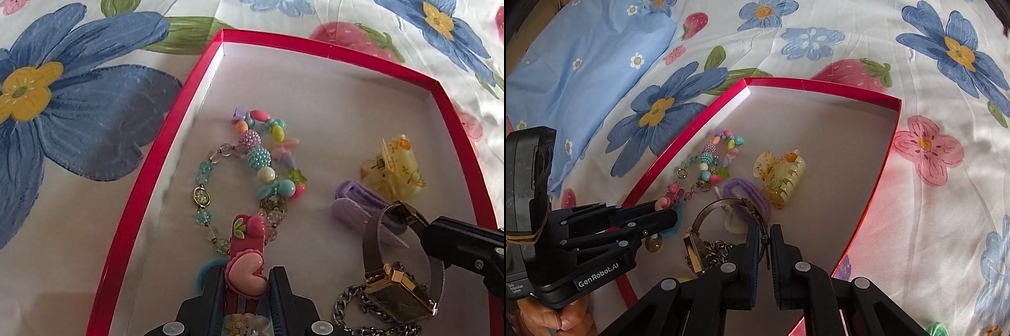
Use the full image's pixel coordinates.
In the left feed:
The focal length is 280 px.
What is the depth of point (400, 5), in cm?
32.0
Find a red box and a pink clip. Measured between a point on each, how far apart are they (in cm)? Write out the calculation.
Red box: at (133, 207), depth: about 12.3 cm
Pink clip: at (246, 258), depth: about 11.8 cm
Gap in the image plane: about 5.6 cm
Depth gap = 12.3 - 11.8 = 0.5 cm
Distance = sqrt(gap in the image plane^2 + depth gap^2) = sqrt(5.6^2 + 0.5^2) = 5.6 cm
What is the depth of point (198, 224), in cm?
14.5
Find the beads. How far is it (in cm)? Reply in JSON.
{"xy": [264, 162], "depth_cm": 15.2}
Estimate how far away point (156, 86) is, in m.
0.18
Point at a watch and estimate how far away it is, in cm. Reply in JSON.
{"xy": [399, 294], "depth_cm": 10.7}
